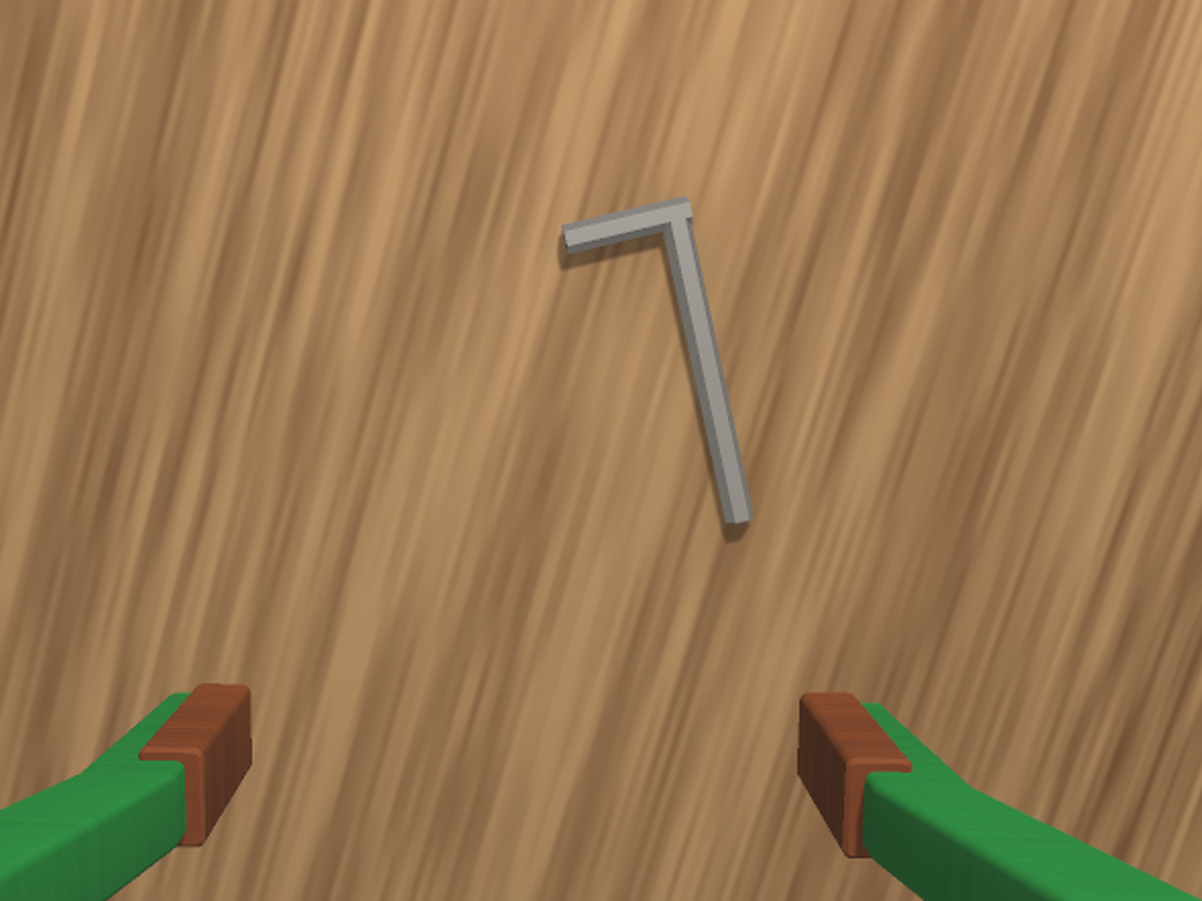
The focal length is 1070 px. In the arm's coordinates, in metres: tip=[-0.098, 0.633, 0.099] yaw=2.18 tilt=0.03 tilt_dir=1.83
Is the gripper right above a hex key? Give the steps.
Hex key: pixel (694, 328)
Spot straight below the gripper: (513, 532)
Gap right in the picture ≈ 0.044 m
Gap up in the picture ≈ 0.053 m
Picture right, in the arm's axes = (cos(yaw), sin(yaw)) = (cos(2.18), sin(2.18)) = (-0.572, 0.820)
Picture up, in the arm's axes = (-sin(yaw), cos(yaw)) = (-0.820, -0.572)
Move = gap right × picture right + gap up × picture up = 0.044 × (-0.572, 0.820) + 0.053 × (-0.820, -0.572) = (-0.069, 0.006) m
Goal = tip + move = (-0.098, 0.633) + (-0.069, 0.006) = (-0.167, 0.639) m
Length of the move = √((-0.069)² + 0.006²) = 0.069 m
Lined up (within 0.02 m)? 0.069 ≥ 0.02, so no
